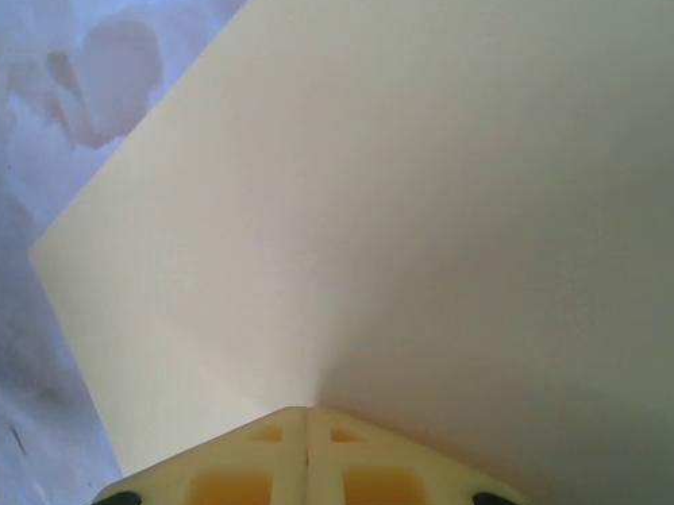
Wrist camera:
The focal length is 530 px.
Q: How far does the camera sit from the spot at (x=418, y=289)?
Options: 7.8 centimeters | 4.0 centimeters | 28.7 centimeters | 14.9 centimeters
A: 7.8 centimeters
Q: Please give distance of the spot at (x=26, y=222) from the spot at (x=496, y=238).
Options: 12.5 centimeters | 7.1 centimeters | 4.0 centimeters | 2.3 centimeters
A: 12.5 centimeters
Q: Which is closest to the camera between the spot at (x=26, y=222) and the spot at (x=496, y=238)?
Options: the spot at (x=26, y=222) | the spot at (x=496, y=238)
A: the spot at (x=496, y=238)
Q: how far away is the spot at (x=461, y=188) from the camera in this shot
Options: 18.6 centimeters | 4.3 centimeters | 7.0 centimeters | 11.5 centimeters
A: 7.0 centimeters
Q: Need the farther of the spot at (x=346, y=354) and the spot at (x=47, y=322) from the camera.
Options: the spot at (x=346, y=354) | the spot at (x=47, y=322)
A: the spot at (x=47, y=322)
